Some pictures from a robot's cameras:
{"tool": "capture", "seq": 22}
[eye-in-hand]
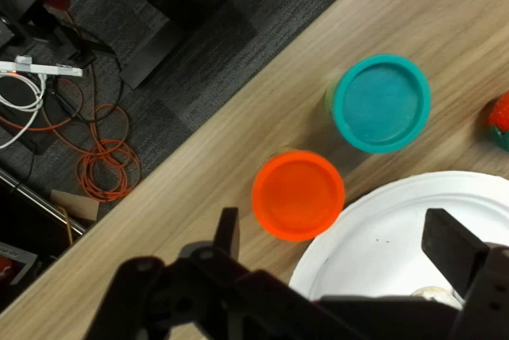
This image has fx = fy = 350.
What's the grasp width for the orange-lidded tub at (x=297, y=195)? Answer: 5.1cm.
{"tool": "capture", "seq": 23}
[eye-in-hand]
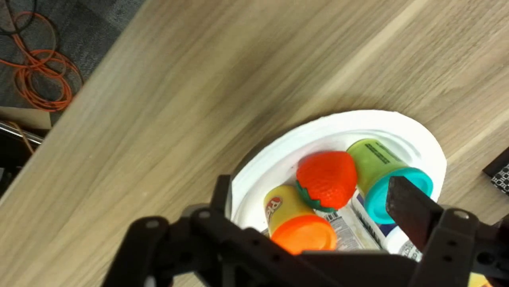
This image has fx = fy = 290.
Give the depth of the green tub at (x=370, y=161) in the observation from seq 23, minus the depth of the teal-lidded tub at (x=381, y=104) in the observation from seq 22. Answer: 3.8cm.
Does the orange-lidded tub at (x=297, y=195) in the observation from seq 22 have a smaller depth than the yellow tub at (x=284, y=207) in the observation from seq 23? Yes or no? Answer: Yes.
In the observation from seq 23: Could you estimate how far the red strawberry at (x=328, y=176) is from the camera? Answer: 22.2cm.
